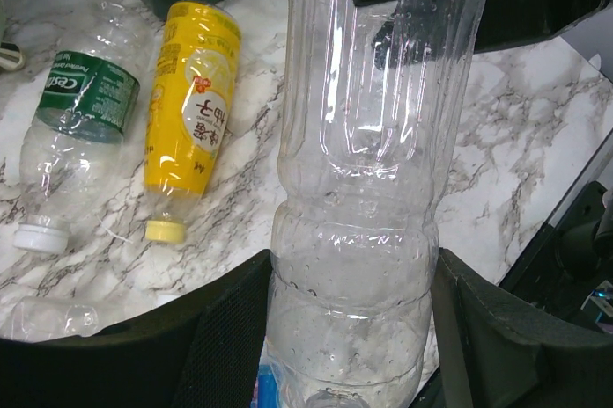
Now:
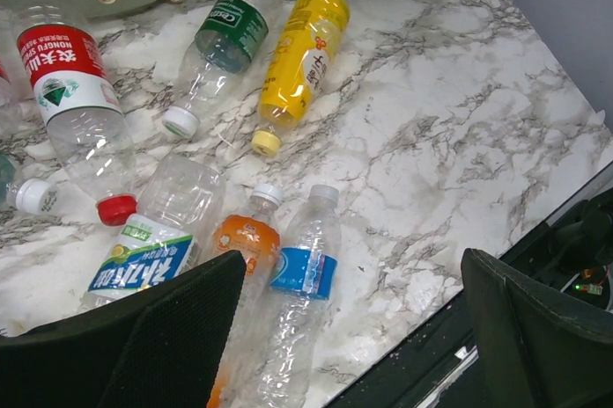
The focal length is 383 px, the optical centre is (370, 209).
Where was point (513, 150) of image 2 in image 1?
[492, 142]
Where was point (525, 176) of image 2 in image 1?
[512, 171]
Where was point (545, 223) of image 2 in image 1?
[548, 225]
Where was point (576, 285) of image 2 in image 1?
[597, 297]
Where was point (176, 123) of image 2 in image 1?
[28, 247]
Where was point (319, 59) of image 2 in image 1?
[205, 105]
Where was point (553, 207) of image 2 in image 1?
[554, 201]
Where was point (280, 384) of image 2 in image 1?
out of view
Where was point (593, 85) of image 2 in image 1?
[579, 27]
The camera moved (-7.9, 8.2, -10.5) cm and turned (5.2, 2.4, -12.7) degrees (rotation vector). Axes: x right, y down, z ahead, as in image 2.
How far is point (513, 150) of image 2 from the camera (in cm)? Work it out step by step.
In image 1: (492, 142)
Lens distortion: small
With the camera's turn undone = (492, 142) rotated by (-5.2, -2.4, 12.7) degrees = (481, 204)
Disparity in y = 204 - 150 = 54 px
Pixels from centre = 204 - 209 = -5 px
Depth = (focal length × move down - pixels from centre × move ahead) / disparity = (383 × 8.2 - (-5) × (-10.5)) / 54 = (3140.6 - 52.5) / 54 = 3088.1 / 54 = 57.2 cm
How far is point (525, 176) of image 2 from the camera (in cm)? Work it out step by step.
In image 1: (512, 171)
Lens distortion: small
With the camera's turn undone = (512, 171) rotated by (-5.2, -2.4, 12.7) degrees = (495, 236)
Disparity in y = 236 - 176 = 60 px
Pixels from centre = 236 - 209 = 27 px
Depth = (focal length × move down - pixels from centre × move ahead) / disparity = (383 × 8.2 - 27 × (-10.5)) / 60 = (3140.6 - (-283.5)) / 60 = 3424.1 / 60 = 57.1 cm
